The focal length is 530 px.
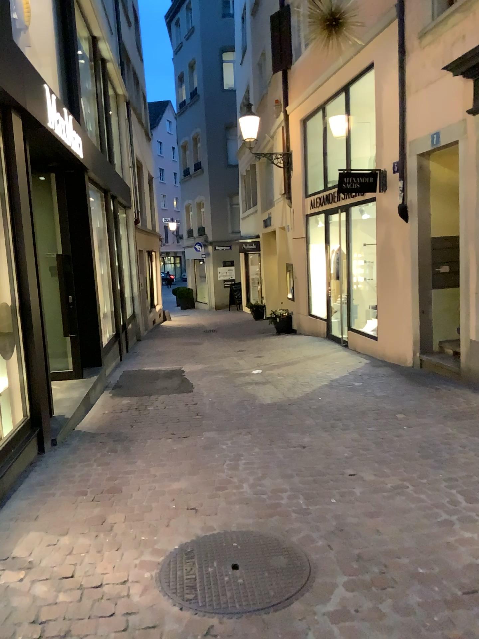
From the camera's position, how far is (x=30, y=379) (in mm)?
4082

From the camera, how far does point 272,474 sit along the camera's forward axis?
11.6 feet

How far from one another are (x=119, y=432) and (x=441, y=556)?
9.51 ft

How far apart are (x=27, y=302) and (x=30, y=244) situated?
17.8 inches

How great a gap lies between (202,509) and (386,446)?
1.64m

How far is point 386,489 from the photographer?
10.5 ft

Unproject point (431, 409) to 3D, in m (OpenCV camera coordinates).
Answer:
(1.80, 0.90, 4.91)

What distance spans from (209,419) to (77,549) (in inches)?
95.4

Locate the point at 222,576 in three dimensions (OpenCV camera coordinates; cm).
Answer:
(-7, 117, 233)

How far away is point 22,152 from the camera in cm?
399

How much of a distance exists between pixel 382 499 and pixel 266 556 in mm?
916

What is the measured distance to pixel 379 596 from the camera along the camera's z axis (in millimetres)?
2137

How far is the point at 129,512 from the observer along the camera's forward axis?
9.86ft

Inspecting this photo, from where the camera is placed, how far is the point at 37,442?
403 cm

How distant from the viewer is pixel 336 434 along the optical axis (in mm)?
4352

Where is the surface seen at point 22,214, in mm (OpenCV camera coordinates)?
(-1631, -738, 3980)

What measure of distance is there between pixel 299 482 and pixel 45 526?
1530mm

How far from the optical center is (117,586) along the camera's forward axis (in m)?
2.28
